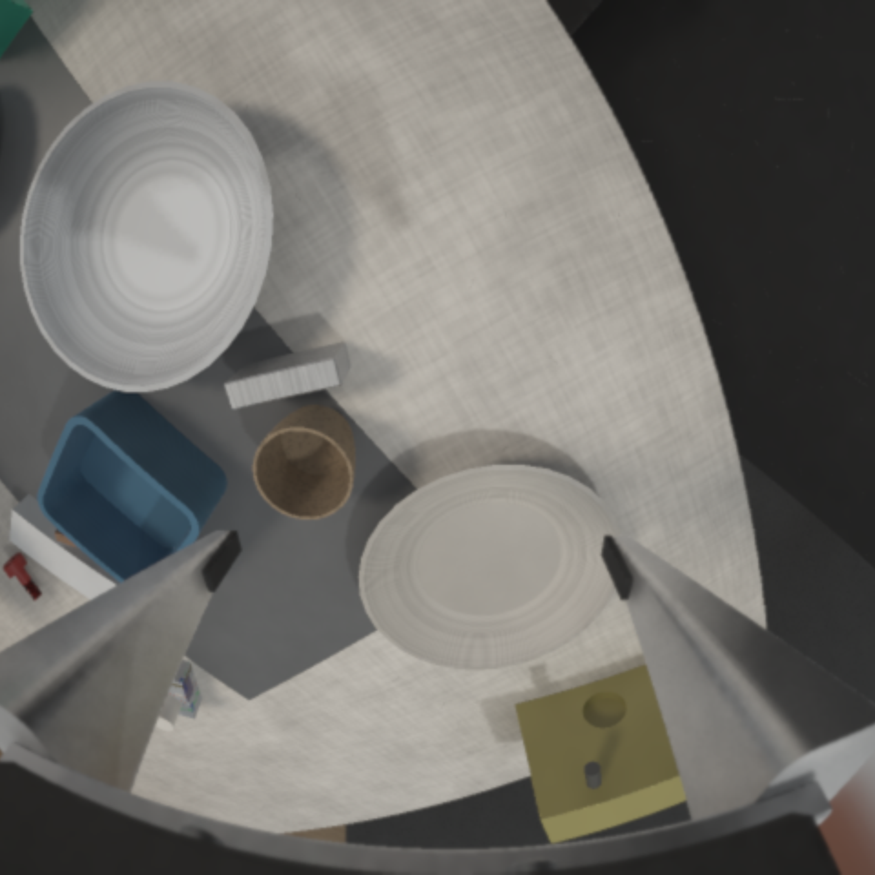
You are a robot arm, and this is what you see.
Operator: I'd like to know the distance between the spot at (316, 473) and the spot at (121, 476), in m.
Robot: 0.134
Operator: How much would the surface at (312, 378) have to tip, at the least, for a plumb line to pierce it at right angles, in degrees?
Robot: 0
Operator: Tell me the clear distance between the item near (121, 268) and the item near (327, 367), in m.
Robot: 0.012
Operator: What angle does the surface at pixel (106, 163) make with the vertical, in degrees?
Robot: 49
